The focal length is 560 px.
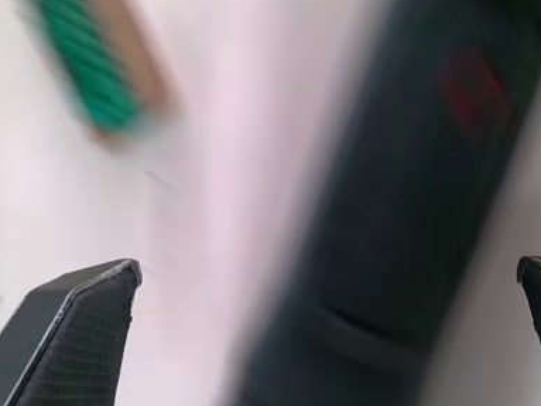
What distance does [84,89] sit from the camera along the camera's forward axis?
0.147 meters

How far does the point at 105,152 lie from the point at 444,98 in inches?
3.83

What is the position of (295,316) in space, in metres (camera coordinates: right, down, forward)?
(0.005, 0.021, 0.100)

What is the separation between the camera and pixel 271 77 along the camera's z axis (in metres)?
0.133

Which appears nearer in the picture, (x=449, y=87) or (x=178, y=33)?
(x=449, y=87)

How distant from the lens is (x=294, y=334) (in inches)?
3.93

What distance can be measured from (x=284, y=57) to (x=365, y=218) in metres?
0.053

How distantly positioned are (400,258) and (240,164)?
5.6 centimetres

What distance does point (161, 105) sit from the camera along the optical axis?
0.145 metres

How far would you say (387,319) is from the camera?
9.4cm

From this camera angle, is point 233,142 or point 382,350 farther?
point 233,142

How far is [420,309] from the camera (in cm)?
9.4

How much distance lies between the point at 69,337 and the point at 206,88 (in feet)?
0.279

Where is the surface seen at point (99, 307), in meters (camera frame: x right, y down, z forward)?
(-0.027, 0.016, 0.086)

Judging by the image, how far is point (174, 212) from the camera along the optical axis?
0.477ft

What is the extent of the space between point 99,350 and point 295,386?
3.6cm

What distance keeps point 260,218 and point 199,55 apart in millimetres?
45

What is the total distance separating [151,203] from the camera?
0.486ft

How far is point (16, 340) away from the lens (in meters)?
0.068

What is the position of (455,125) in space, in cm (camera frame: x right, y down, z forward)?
(2.9, -1.2, 8.7)

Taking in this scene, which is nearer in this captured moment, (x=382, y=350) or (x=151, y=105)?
(x=382, y=350)
